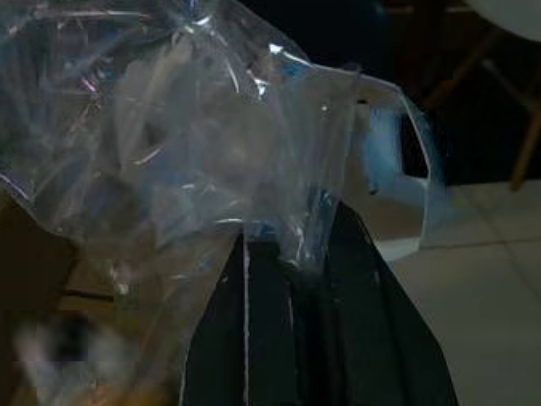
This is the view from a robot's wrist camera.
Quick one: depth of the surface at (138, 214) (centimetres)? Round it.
Around 12 centimetres
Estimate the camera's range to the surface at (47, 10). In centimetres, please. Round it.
Around 13 centimetres
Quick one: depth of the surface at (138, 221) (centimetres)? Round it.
Around 12 centimetres
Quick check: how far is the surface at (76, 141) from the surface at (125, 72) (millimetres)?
Around 16 millimetres
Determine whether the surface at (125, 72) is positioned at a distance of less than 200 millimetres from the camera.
Yes
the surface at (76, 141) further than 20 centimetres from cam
No
